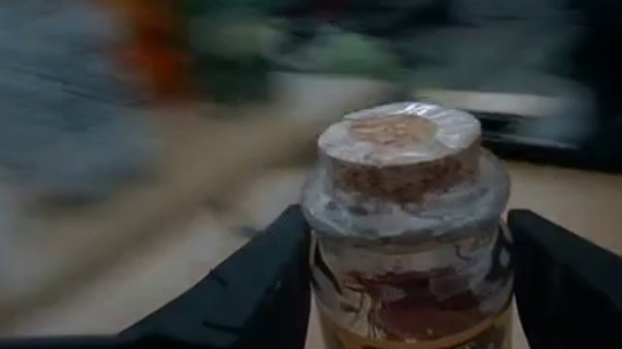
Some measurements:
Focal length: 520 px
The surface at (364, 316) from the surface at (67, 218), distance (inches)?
5.8 inches.
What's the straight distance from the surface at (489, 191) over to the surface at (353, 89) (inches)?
8.3 inches.
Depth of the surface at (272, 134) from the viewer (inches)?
9.7 inches.
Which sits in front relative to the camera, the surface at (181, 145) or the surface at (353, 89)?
The surface at (181, 145).
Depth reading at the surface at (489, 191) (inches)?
3.4 inches.
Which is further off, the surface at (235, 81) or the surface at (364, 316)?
The surface at (235, 81).
